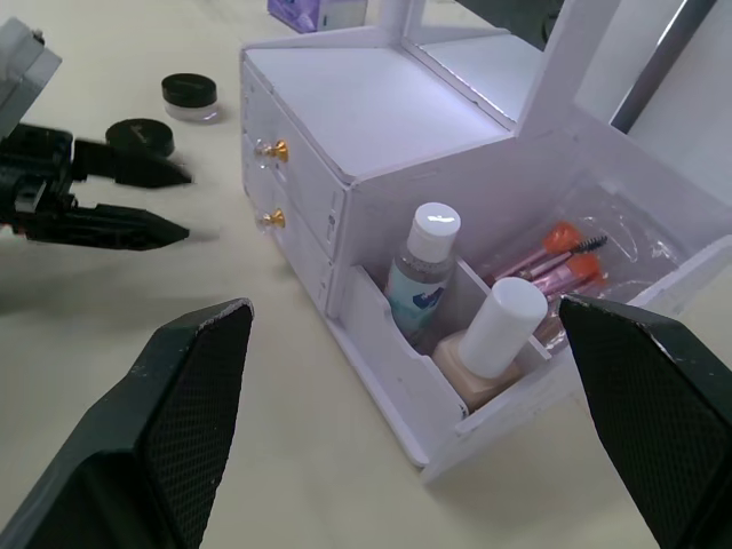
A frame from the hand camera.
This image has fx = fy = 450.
Question: If columns are counted from the image's left edge, is the white cap at <515, 308>'s column number minus the small black round cap at <184, 90>'s positive or negative?
Answer: positive

Question: From this camera angle, which side of the white cap at <515, 308> should you avoid searching to find the small black round cap at <184, 90>: right or left?
Answer: right

Question: Using top-left origin pixel coordinates, which of the white cap at <515, 308> or the small black round cap at <184, 90> has the maximum vertical coordinate?
Answer: the white cap

Question: A rope from the camera is just long enough to reach the white cap at <515, 308>. Would it reach the small black round cap at <184, 90> too?
Answer: no

Question: If the white cap at <515, 308> were perfectly sharp in this shot, would any blur on the small black round cap at <184, 90> come from it being behind the focus or in front of the focus?
Answer: behind the focus

